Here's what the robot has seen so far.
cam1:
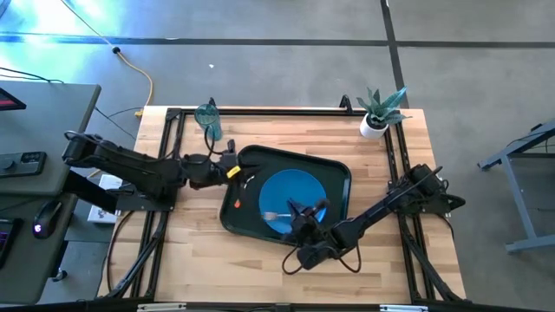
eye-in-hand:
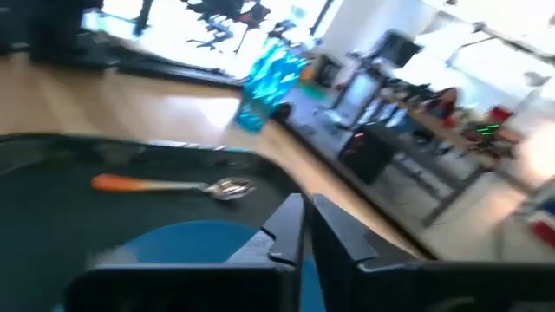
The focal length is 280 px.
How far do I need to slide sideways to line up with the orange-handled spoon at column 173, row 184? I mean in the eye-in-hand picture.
Left 5.2 inches

